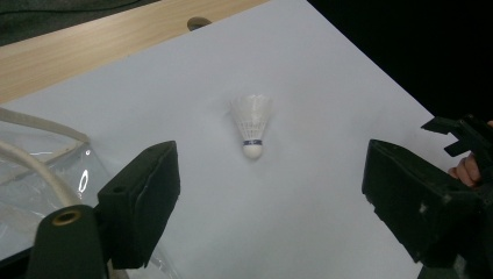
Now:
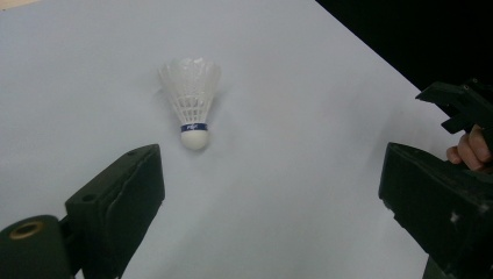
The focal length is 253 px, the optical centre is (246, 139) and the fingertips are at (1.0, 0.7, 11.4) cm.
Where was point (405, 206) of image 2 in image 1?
[383, 199]
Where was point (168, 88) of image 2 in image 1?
[236, 114]
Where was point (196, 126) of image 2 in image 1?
[255, 142]
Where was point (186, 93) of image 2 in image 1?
[249, 118]
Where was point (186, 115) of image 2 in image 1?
[248, 134]
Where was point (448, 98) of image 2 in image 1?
[446, 129]
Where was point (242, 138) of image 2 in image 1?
[285, 152]
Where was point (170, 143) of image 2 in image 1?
[234, 153]
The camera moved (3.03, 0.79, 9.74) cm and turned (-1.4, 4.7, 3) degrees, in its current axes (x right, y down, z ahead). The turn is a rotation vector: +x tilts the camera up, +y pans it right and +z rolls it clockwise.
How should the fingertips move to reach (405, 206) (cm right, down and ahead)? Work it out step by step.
Same point in image 1: (383, 199)
Lens distortion: small
Corrected for the turn = (383, 199) rotated by (1.4, -4.7, -3) degrees = (359, 184)
Shift in x = 359 - 405 = -46 px
Pixels from centre = 359 - 246 = 113 px
Depth = (focal length * move right - pixels from centre * move ahead) / shift = (253 * 3.03 - 113 * 9.74) / (-46) = (766.59 - 1100.62) / (-46) = -334.03 / (-46) = 7.3 cm
Right of the camera = (x - centre x) * depth / focal length = (405 - 246) * 7.3 / 253 = 4.6 cm
Down from the camera = (y - centre y) * depth / focal length = (206 - 139) * 7.3 / 253 = 1.9 cm
Offset = (right, down, depth) - fingertips = (4.6, 1.9, 7.3) - (1.0, 0.7, 11.4) = (3.6, 1.2, -4.1) cm
Between the fingers? maybe
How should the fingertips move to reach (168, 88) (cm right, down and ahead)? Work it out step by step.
Same point in image 1: (236, 114)
Lens distortion: small
Corrected for the turn = (236, 114) rotated by (1.4, -4.7, -3) degrees = (214, 109)
Shift in x = 214 - 168 = 46 px
Pixels from centre = 214 - 246 = -32 px
Depth = (focal length * move right - pixels from centre * move ahead) / shift = (253 * 3.03 - (-32) * 9.74) / 46 = (766.59 - (-311.68)) / 46 = 1078.27 / 46 = 23.4 cm
Right of the camera: about -7.4 cm
Down from the camera: about -4.7 cm
Offset = (right, down, depth) - fingertips = (-7.4, -4.7, 23.4) - (1.0, 0.7, 11.4) = (-8.4, -5.4, 12.0) cm
Between the fingers? no
